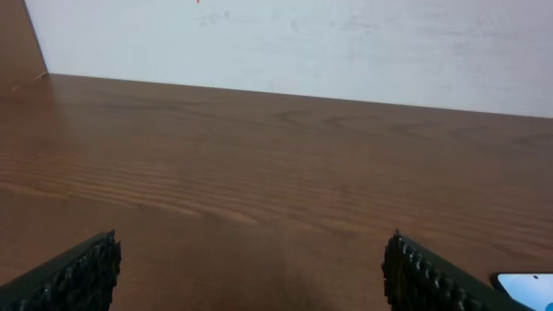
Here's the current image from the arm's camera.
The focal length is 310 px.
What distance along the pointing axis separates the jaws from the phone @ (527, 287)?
~108 millimetres

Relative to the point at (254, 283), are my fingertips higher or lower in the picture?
higher

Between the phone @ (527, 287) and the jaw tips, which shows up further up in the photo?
the jaw tips

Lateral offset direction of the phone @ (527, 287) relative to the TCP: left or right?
right

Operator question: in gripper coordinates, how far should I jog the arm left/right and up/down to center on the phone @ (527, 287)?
right 234 millimetres, then down 153 millimetres

